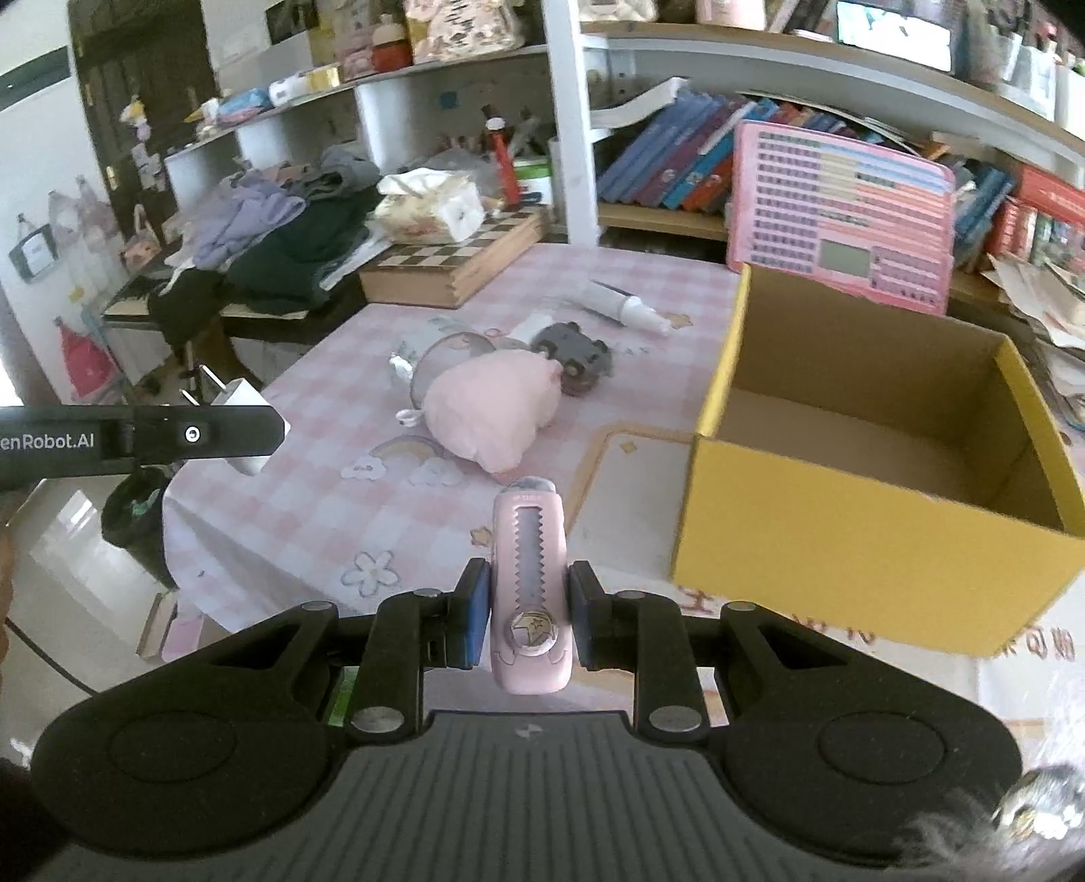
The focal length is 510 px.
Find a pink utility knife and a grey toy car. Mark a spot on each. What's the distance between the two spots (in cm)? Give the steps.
Pink utility knife: at (529, 583), depth: about 13.7 cm
Grey toy car: at (576, 349), depth: about 41.0 cm
Gap in the image plane: about 12.8 cm
Depth gap = 41.0 - 13.7 = 27.3 cm
Straight-line distance = sqrt(gap in the image plane^2 + depth gap^2) = sqrt(12.8^2 + 27.3^2) = 30.2 cm
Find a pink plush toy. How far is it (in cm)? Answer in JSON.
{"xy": [494, 407], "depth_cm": 33.3}
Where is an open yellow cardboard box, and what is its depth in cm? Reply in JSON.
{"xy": [848, 543], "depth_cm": 20.2}
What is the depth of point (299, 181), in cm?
72.8
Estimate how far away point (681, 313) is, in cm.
52.0
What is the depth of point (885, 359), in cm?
32.3
